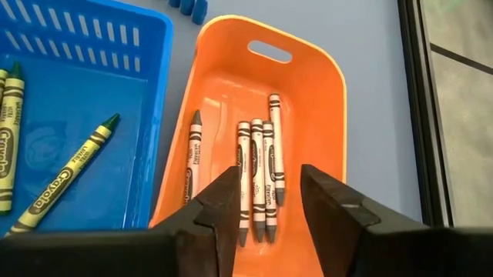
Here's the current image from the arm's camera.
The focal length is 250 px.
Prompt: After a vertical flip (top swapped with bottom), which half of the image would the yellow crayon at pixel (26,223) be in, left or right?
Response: Left

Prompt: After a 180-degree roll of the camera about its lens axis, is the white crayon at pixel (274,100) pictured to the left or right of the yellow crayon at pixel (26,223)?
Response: Left

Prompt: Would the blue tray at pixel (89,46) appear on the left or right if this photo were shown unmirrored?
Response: Left

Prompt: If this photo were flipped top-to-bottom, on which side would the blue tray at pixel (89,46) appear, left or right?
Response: Left

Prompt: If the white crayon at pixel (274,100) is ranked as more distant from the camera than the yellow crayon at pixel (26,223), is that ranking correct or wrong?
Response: Correct

